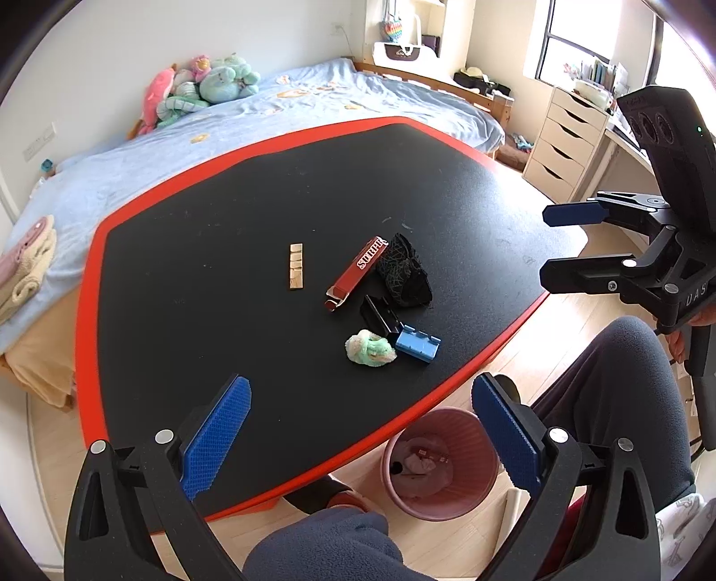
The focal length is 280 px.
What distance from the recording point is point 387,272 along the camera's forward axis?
245 mm

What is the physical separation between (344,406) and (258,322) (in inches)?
4.10

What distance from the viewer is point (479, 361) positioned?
0.216 m

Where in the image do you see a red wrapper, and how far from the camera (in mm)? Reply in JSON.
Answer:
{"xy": [355, 273], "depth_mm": 245}

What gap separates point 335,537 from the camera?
6.13 inches

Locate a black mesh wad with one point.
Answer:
(402, 272)

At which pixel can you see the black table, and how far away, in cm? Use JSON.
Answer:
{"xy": [223, 250], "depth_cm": 27.7}

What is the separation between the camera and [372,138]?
0.455m

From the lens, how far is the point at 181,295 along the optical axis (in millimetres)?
241

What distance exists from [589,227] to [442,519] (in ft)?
5.542

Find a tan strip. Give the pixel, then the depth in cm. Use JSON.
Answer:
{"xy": [295, 267], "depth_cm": 26.1}

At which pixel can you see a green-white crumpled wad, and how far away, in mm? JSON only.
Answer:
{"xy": [370, 349], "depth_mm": 203}

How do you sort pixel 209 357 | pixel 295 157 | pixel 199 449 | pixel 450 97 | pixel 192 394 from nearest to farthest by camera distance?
pixel 199 449 → pixel 192 394 → pixel 209 357 → pixel 295 157 → pixel 450 97

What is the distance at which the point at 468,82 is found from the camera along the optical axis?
4.736 ft

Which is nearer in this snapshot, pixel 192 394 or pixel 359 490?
pixel 192 394

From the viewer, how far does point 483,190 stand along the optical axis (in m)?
0.370

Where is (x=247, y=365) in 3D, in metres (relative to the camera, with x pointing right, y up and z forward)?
(-0.093, -0.051, 0.206)

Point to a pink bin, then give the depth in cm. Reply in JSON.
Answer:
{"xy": [440, 465], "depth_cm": 53.1}

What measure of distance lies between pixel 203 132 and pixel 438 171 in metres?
0.796

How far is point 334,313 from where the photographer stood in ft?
0.783

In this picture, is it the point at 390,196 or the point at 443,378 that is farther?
the point at 390,196

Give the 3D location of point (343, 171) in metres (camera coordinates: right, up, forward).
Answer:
(-0.026, 0.193, 0.374)

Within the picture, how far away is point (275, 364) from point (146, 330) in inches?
5.93
